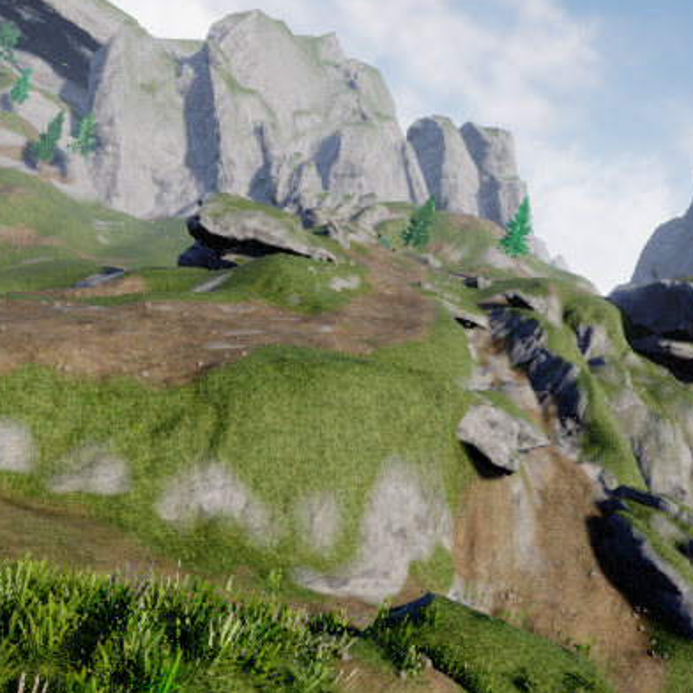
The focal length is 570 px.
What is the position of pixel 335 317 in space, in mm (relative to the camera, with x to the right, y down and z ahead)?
(-541, -1949, 35560)

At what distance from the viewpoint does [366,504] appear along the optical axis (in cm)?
2282

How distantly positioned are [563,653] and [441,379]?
42.5 feet

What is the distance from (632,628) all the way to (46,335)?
26.4 m

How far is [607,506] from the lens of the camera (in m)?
29.6

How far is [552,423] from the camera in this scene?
36437mm

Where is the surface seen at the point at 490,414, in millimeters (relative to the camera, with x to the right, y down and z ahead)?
(6714, 3035, 25904)

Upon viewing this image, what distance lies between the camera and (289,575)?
19.6m

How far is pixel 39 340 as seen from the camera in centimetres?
2240

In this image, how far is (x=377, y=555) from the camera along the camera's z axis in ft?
72.8

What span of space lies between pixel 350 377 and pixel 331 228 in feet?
130

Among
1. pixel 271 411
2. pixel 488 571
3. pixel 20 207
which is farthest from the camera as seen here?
pixel 20 207

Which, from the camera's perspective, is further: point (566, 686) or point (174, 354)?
point (174, 354)

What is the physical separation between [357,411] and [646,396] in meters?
36.3

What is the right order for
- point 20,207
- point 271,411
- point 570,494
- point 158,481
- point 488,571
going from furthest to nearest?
point 20,207 → point 570,494 → point 488,571 → point 271,411 → point 158,481

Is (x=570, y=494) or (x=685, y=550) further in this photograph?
(x=570, y=494)

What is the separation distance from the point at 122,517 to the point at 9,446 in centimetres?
411

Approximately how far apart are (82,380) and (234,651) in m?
14.8

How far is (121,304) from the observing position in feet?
101

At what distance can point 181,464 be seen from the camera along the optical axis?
69.0 feet

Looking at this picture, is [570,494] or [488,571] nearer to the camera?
[488,571]

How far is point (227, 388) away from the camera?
23.2 m

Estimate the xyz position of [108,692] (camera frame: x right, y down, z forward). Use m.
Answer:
(-2.97, 4.36, 8.26)
